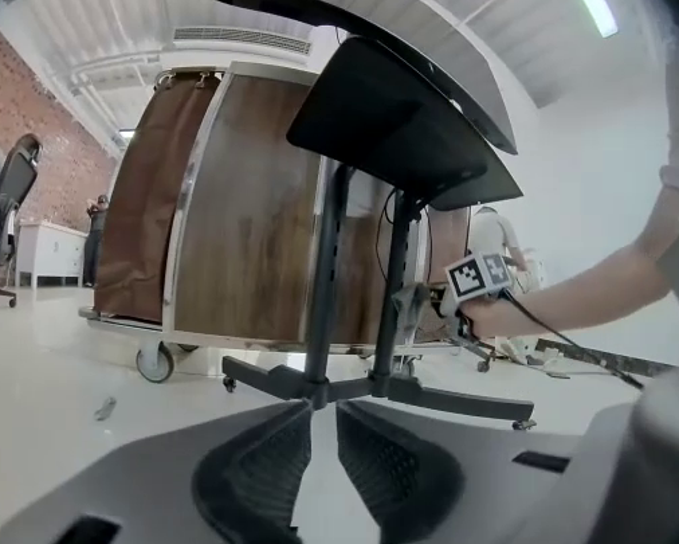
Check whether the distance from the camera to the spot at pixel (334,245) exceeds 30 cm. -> Yes.
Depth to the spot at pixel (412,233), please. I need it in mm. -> About 694 mm.
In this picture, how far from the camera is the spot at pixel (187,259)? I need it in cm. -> About 45.6 cm.
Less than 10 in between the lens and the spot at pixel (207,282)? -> No.
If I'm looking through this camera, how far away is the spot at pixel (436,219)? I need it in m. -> About 0.748 m.
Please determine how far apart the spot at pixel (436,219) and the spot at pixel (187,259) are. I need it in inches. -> About 33.2 in.
